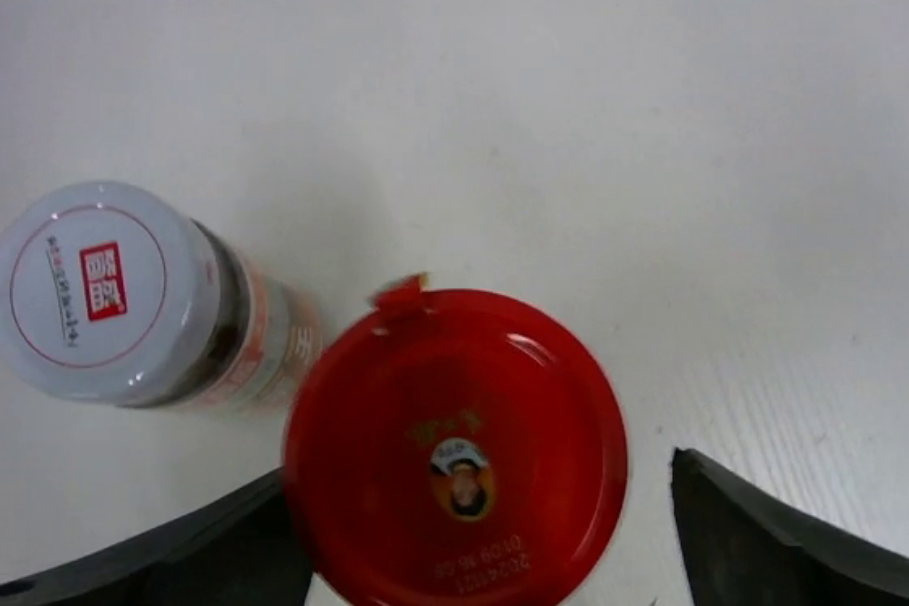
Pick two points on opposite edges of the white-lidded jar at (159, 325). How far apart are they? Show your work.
Actual size ~ 5.7 cm
Opposite edges: (158, 406), (161, 202)
Size in pixels = sqrt((161 - 158)**2 + (406 - 202)**2) = 204 px
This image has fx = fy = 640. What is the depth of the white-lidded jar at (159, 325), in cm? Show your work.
Distance = focal length * actual size / size in pixels = 640 * 5.7 / 204 = 17.9 cm
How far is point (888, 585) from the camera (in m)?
0.07
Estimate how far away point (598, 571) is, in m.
0.25
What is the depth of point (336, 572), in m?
0.12
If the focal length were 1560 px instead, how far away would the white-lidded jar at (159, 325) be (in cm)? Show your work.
Distance = focal length * actual size / size in pixels = 1560 * 5.7 / 204 = 43.6 cm
